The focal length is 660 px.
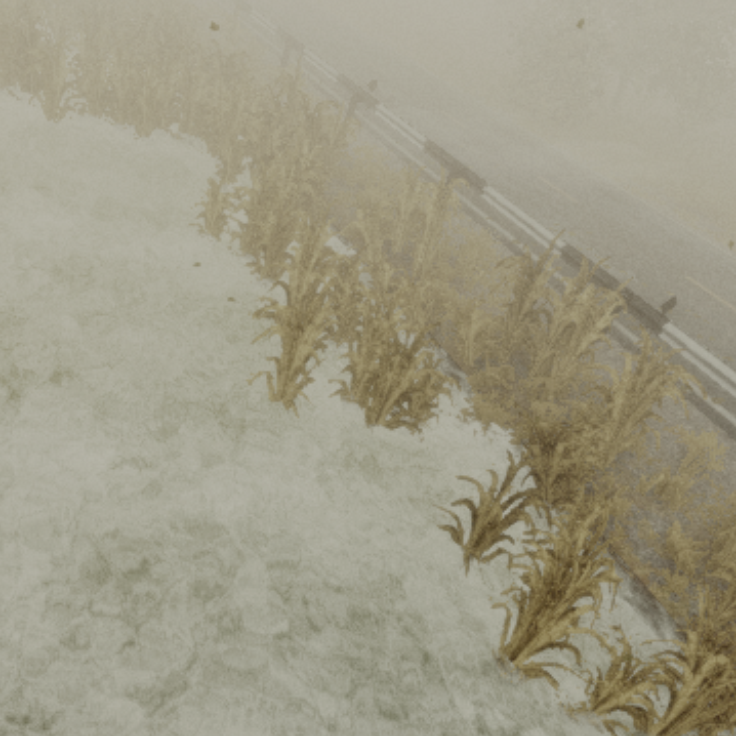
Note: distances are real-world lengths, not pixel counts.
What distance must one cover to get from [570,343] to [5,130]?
11.5 metres

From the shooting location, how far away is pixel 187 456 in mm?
7261

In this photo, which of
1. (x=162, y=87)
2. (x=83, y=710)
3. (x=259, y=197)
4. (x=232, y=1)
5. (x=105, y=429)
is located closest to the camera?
(x=83, y=710)

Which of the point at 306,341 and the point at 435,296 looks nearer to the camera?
the point at 306,341

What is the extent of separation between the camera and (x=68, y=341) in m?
8.20

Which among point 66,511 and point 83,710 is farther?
point 66,511

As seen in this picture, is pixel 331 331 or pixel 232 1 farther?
pixel 232 1

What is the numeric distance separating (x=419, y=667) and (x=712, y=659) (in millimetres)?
2356

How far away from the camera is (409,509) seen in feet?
25.3

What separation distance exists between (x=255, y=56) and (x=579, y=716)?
18521 millimetres

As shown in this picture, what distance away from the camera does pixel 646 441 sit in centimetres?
945

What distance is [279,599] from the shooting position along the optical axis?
6146 mm

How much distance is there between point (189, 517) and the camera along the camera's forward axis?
657 cm

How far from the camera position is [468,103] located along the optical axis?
78.8 feet

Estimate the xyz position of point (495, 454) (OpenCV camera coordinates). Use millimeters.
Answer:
(1610, 1138, 8809)

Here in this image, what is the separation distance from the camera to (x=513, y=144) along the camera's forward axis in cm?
2054

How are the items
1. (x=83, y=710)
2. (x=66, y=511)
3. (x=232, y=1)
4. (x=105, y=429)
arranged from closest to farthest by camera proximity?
(x=83, y=710), (x=66, y=511), (x=105, y=429), (x=232, y=1)

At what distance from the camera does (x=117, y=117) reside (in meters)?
13.8

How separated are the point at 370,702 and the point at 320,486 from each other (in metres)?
2.51

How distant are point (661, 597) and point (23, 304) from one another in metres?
8.54

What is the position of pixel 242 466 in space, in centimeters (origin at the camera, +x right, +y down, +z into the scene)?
(-147, 114, 741)

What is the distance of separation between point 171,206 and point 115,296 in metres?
3.49

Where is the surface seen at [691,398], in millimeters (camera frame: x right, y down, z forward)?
(4911, 490, 10729)
